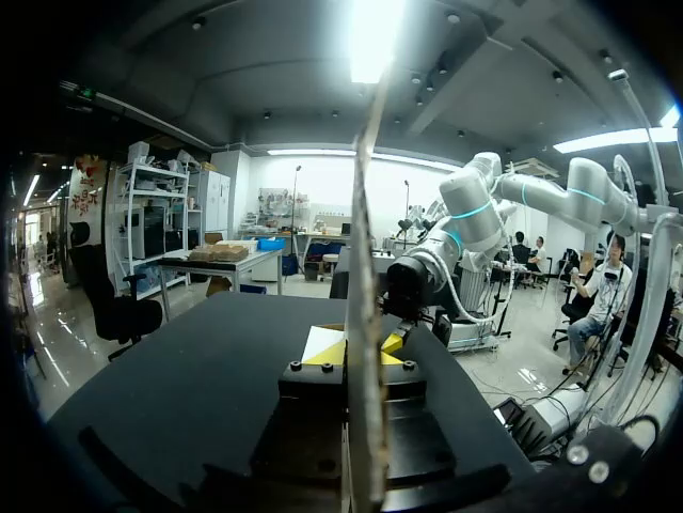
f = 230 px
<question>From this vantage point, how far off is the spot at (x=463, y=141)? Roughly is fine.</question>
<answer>407 centimeters</answer>
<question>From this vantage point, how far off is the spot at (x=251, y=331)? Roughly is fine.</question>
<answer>49 centimeters</answer>
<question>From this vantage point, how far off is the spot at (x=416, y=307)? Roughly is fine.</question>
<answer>39 centimeters</answer>
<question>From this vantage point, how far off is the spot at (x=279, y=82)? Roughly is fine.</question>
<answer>264 centimeters</answer>
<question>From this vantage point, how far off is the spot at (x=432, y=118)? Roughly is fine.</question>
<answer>305 centimeters</answer>
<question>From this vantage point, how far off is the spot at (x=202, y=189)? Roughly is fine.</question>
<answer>306 centimeters</answer>
